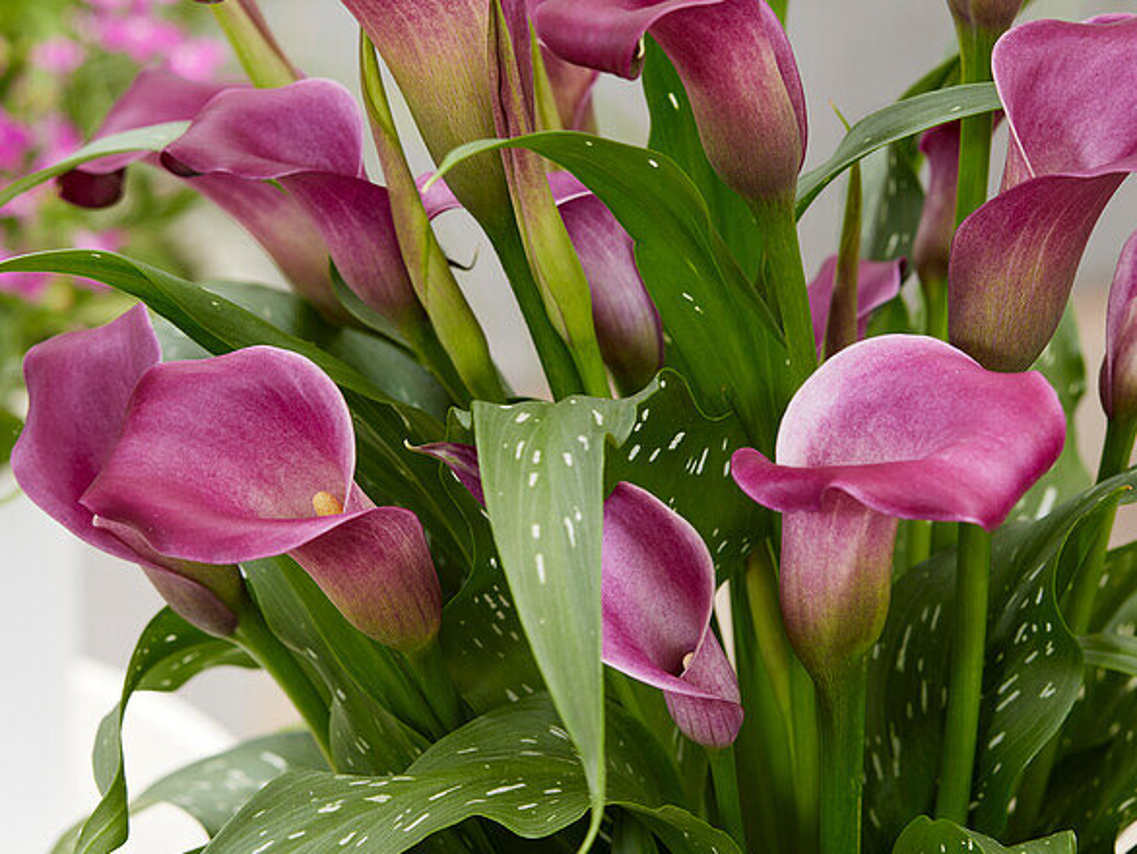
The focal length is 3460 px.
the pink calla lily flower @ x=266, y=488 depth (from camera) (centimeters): 66
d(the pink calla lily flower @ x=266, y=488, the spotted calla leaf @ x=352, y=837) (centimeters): 7
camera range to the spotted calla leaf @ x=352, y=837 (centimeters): 64
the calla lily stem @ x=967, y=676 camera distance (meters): 0.69
